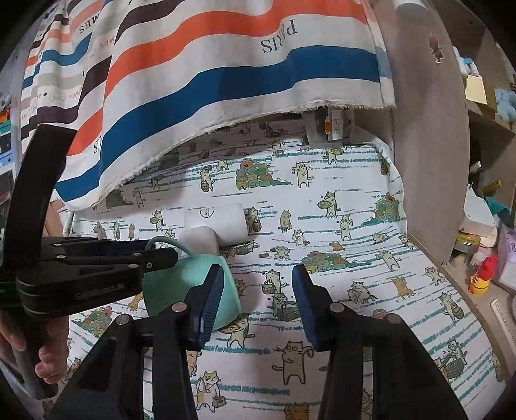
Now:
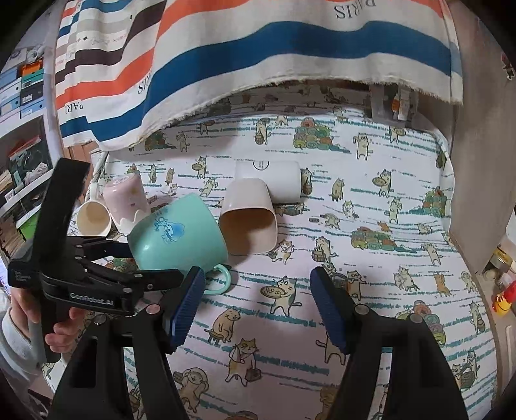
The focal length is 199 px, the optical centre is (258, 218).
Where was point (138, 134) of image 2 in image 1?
[97, 194]
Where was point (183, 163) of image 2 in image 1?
[141, 218]
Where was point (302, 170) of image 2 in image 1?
[248, 210]
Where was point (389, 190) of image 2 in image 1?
[336, 210]
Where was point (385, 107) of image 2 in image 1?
[319, 131]
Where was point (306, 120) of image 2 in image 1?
[245, 161]
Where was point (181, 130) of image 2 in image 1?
[136, 186]
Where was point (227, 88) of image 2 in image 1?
[169, 143]
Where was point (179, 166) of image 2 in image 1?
[139, 221]
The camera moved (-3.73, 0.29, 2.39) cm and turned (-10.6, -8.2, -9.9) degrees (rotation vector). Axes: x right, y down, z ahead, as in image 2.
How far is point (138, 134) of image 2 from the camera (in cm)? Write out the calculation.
In image 1: (97, 194)
Lens distortion: too large to triangulate
Depth by eye ≈ 35.6 cm
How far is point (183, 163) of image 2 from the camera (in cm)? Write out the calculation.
In image 1: (141, 218)
Lens distortion: too large to triangulate
Depth by eye ≈ 44.3 cm
